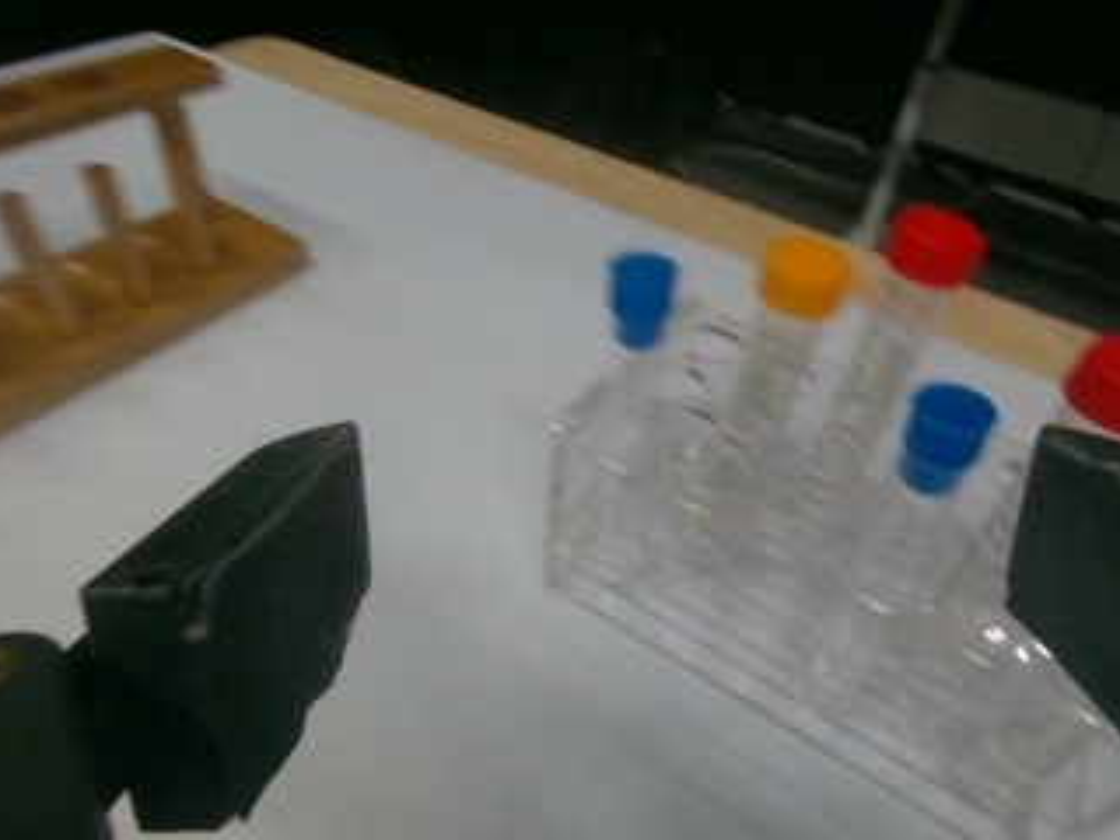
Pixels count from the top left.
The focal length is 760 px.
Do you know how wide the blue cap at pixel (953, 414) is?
About 15mm.

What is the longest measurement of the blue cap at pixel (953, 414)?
My estimate is 24mm.

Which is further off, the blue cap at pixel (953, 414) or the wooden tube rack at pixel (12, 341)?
Farther: the wooden tube rack

